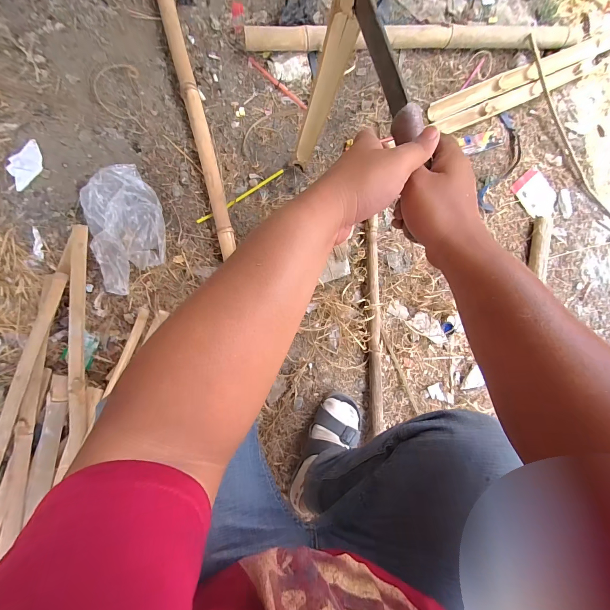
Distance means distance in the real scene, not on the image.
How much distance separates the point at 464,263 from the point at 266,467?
1.140 feet

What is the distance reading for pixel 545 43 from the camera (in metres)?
0.81

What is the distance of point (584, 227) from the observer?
85.1 cm

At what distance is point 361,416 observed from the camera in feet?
2.36

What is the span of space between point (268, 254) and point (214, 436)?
0.14m

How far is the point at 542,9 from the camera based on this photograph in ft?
2.82

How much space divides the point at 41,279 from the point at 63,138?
0.31m

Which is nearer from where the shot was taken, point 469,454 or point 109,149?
point 469,454

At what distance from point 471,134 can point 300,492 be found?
969 millimetres

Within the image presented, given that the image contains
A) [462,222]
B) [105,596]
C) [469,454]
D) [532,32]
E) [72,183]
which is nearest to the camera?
[105,596]

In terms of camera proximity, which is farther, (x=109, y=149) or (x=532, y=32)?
(x=532, y=32)

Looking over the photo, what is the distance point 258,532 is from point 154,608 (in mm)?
245

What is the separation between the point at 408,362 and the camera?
2.428 ft

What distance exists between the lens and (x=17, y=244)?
0.64 meters

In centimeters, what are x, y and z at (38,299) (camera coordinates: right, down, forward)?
(-57.2, -1.3, 64.9)

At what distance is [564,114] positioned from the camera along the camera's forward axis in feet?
2.85

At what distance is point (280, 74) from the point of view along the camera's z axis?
0.75 metres

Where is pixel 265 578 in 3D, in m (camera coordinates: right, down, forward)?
(-0.028, 0.196, 0.217)

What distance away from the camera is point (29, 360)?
60.8cm

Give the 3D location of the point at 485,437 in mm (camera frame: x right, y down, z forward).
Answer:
(214, 157, 358)

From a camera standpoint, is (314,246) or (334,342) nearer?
(314,246)

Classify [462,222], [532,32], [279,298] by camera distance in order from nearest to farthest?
[279,298] < [462,222] < [532,32]

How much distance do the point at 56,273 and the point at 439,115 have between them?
3.216 ft
